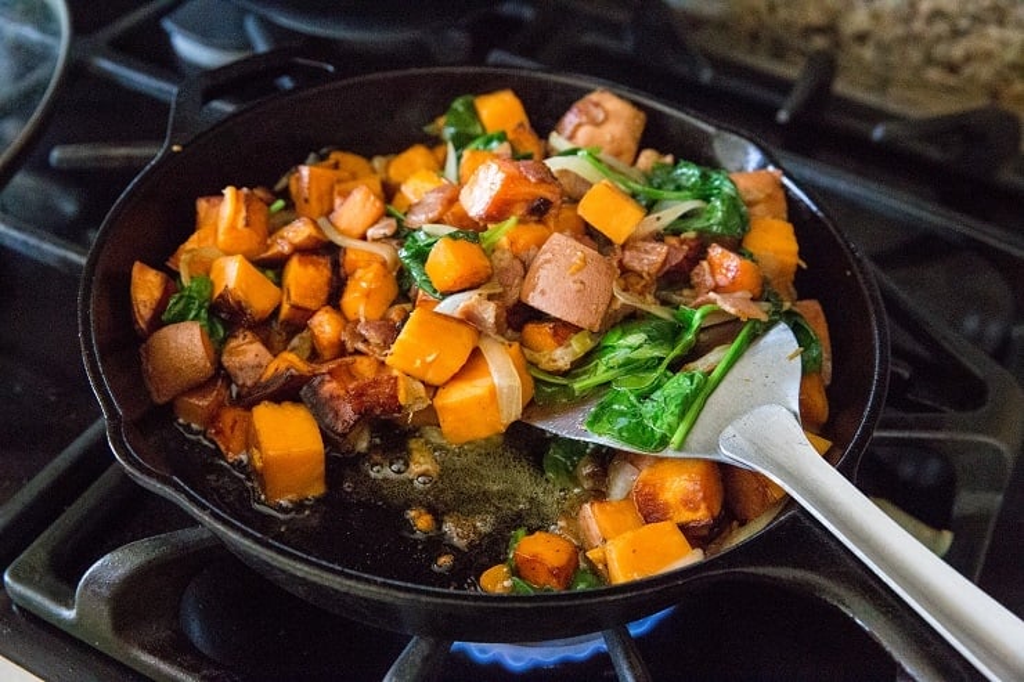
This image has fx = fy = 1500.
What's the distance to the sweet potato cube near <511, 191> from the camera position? 51.1 cm
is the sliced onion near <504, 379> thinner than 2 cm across yes
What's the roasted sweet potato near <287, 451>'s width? 2.4 cm
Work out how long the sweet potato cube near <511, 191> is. 3.5 cm
